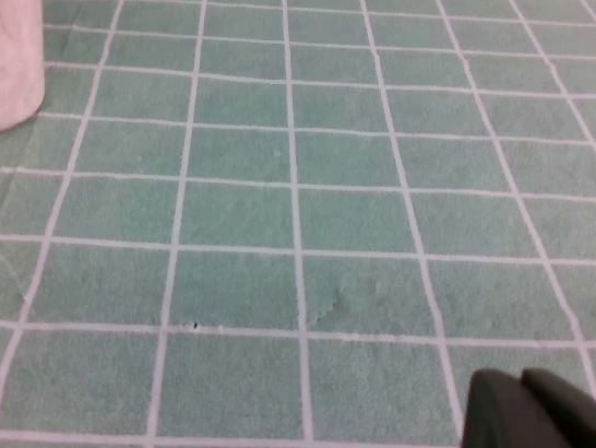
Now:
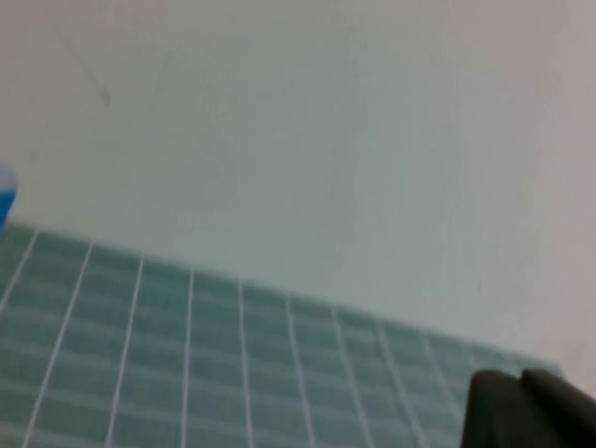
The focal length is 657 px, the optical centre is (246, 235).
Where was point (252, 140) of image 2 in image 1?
out of view
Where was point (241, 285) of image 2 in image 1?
out of view
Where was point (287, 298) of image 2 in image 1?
out of view
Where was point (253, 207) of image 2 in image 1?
out of view
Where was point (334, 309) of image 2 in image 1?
out of view
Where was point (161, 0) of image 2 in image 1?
out of view
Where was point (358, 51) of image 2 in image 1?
out of view
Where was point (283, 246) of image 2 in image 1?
out of view
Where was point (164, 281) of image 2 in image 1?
out of view
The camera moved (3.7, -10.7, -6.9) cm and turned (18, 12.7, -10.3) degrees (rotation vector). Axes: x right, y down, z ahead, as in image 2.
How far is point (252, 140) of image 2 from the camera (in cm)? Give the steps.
Match in image 1: out of view, so can't triangulate
Depth by eye: about 57.8 cm
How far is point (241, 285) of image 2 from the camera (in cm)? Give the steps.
Match in image 1: out of view, so can't triangulate
Depth by eye: about 63.4 cm
